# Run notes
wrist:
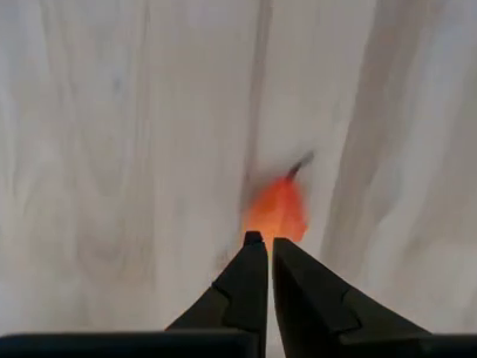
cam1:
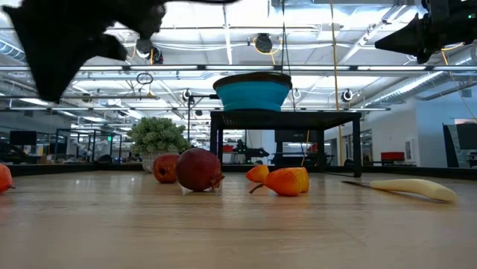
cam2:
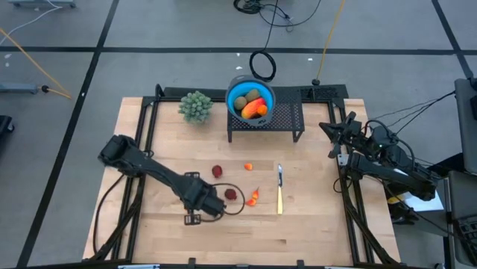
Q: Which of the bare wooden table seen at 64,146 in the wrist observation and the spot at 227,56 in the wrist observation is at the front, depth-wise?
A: spot at 227,56 in the wrist observation
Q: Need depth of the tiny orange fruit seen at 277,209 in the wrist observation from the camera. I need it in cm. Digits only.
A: 20.7
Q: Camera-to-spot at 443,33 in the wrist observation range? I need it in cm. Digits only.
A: 16.0
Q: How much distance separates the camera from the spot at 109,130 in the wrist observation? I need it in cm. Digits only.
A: 19.2
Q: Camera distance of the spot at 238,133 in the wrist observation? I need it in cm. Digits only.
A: 18.8
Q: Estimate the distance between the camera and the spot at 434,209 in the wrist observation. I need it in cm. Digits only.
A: 20.3
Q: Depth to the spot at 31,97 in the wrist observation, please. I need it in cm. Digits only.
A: 18.6
